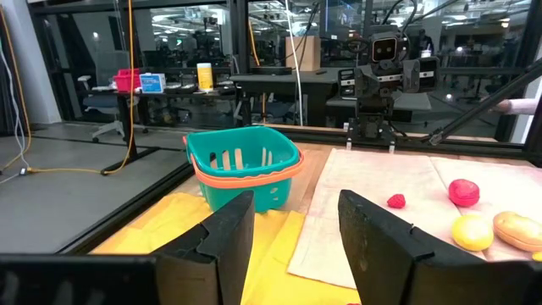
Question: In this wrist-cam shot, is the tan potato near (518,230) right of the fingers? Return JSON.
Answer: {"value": true}

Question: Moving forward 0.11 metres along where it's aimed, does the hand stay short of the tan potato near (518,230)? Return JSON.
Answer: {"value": true}

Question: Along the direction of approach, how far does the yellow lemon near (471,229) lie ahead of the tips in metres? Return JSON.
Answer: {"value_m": 0.19}

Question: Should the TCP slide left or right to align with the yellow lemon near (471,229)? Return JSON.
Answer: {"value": "right"}

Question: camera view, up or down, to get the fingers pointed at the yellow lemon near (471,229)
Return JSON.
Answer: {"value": "down"}

